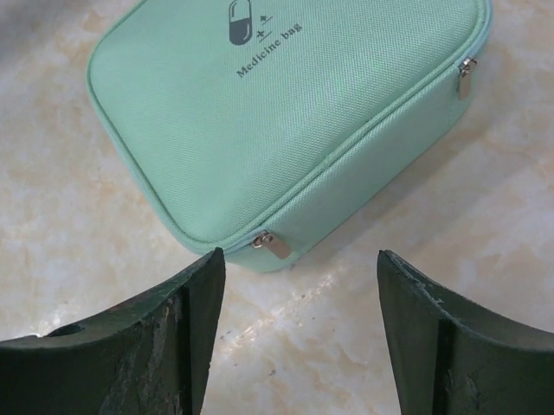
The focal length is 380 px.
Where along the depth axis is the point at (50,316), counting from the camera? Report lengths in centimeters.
It's 37.9 centimeters away.
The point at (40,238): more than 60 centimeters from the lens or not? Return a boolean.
false
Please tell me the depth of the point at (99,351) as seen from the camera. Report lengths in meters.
Roughly 0.063 meters from the viewpoint.
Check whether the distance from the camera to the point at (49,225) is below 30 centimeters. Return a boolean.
false
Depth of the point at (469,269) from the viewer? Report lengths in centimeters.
Somewhere near 26.7 centimeters.
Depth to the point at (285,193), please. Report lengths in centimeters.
Roughly 22.6 centimeters.
